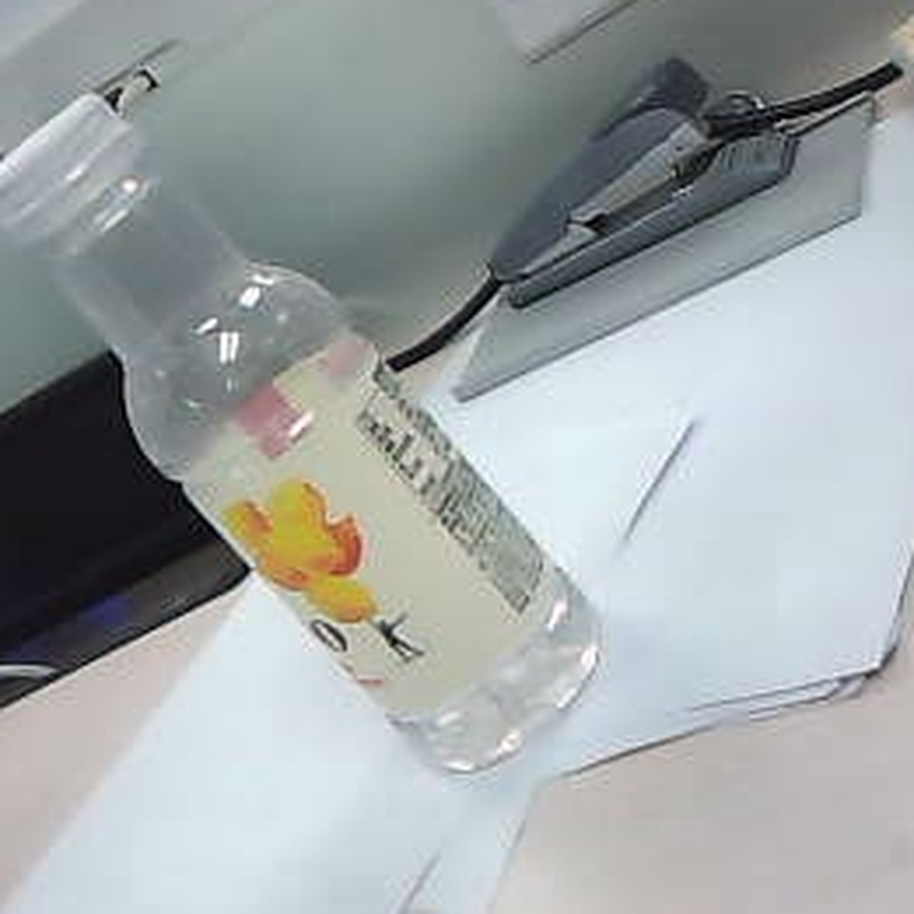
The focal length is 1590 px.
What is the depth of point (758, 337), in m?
0.53
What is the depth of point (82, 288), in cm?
39.3
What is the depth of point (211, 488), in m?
0.40
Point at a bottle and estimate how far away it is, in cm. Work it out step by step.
Location: (320, 485)
Edges: (37, 135), (543, 734)
Size in pixels = sqrt((543 - 37)^2 + (734 - 135)^2) = 784 px
True size: about 20.3 cm
Depth = focal length * true size / size in pixels = 1590 * 20.3 / 784 = 41.2 cm
